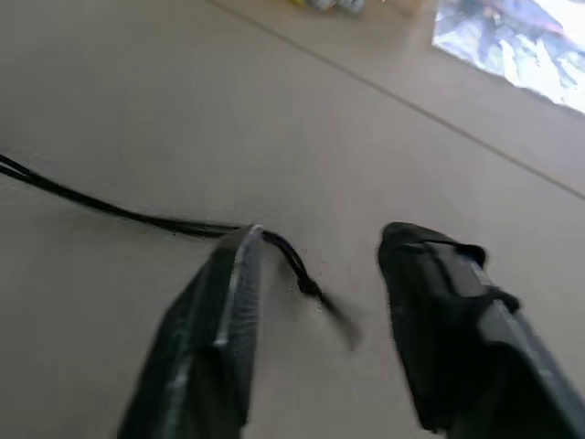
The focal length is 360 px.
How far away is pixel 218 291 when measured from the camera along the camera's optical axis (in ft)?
0.221

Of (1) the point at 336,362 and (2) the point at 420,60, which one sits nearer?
(1) the point at 336,362

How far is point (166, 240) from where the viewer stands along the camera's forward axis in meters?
0.127

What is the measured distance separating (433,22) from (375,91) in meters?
0.129

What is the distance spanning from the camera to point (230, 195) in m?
0.142

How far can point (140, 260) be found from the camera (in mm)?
121

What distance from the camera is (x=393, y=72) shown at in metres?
0.224

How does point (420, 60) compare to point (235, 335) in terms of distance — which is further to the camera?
point (420, 60)

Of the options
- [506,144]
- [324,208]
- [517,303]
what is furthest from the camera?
[506,144]

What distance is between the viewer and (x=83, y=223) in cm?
12.2

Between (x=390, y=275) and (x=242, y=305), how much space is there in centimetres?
3.7

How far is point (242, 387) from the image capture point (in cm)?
6.6

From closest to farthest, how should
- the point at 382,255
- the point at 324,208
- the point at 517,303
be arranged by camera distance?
the point at 517,303
the point at 382,255
the point at 324,208

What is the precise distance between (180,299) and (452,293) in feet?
0.166

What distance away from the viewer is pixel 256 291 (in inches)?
3.37

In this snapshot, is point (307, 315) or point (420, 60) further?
point (420, 60)

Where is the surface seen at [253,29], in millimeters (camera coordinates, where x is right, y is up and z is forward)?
(-20, 110, 210)

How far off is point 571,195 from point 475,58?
0.400ft

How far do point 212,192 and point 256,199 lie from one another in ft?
0.057

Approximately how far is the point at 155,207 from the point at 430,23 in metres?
0.266

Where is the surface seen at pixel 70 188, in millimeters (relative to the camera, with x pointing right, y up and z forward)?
(-77, 10, 127)

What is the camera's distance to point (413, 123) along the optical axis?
0.202 metres

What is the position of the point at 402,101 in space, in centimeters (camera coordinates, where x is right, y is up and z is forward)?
(6.8, 6.9, 21.1)
